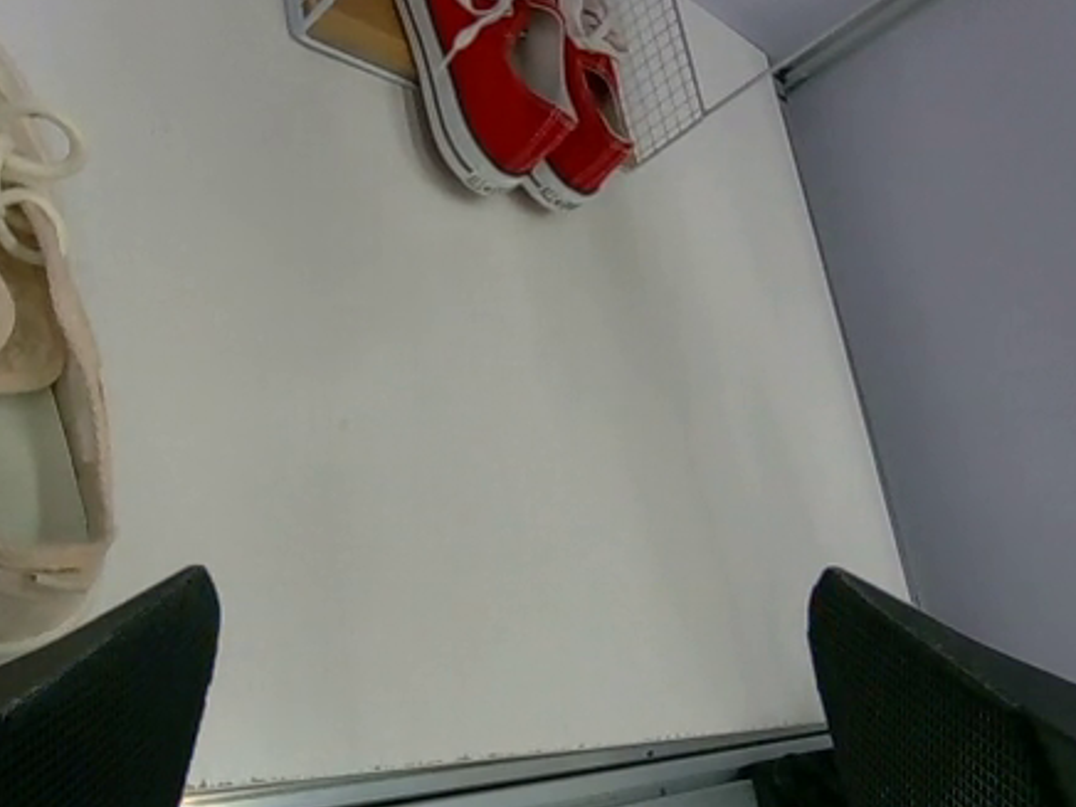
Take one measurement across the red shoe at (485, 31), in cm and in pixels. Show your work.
Physical span ≈ 9.1 cm
Edges: (414, 50), (557, 12)
Span in the image = √((557 - 414)² + (50 - 12)²) = 148 px
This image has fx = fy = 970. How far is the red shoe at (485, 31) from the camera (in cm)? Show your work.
Depth = focal length · physical span / span in the image = 970 · 9.1 / 148 = 59.6 cm
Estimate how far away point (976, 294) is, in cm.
95.7
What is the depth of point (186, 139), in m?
0.47
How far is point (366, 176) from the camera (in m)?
0.55
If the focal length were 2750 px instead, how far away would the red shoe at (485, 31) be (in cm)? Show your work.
Depth = focal length · physical span / span in the image = 2750 · 9.1 / 148 = 169.1 cm
